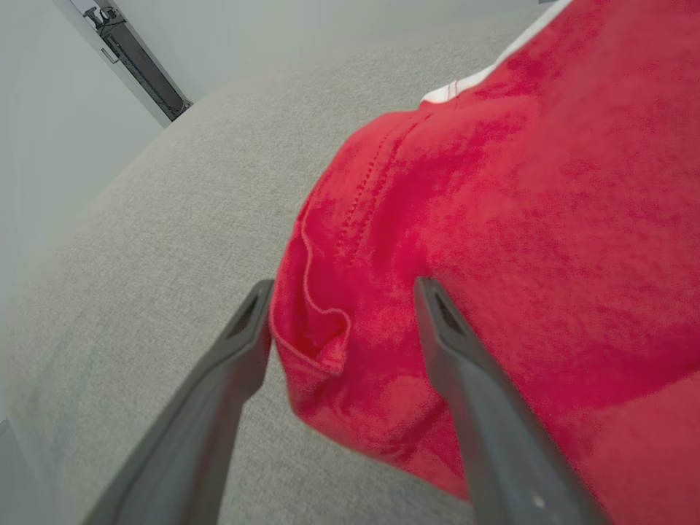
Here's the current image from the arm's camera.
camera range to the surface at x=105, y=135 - 0.787 metres
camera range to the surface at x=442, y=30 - 0.312 metres
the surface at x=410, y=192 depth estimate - 0.124 metres
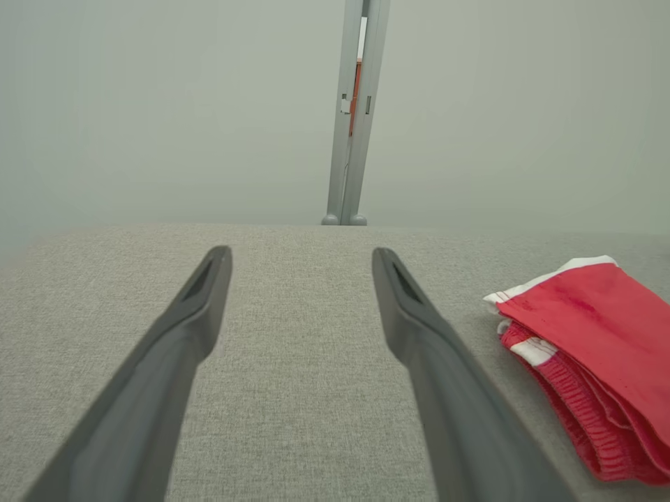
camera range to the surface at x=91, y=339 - 0.241 metres
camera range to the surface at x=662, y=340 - 0.245 metres
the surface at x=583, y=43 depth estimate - 0.691 metres
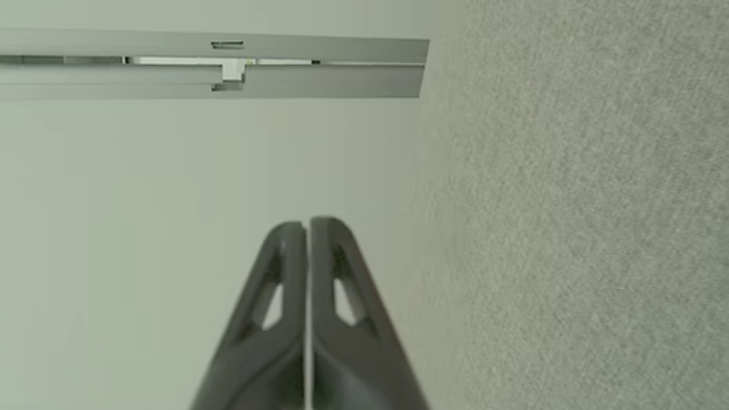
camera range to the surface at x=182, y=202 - 0.835 metres
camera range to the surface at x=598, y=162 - 0.229 metres
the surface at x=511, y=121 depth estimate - 0.289 metres
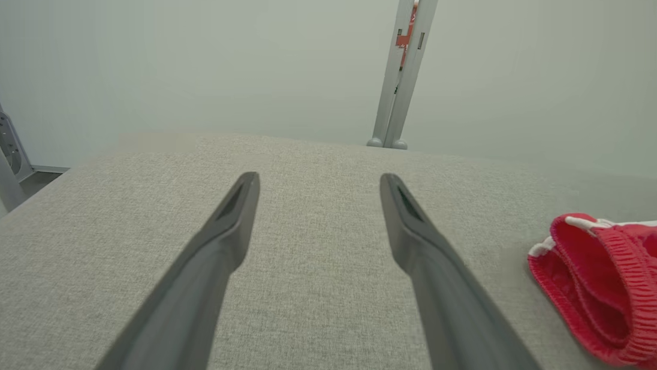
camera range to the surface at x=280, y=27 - 0.602 metres
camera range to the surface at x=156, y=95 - 0.670 metres
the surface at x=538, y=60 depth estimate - 0.653 metres
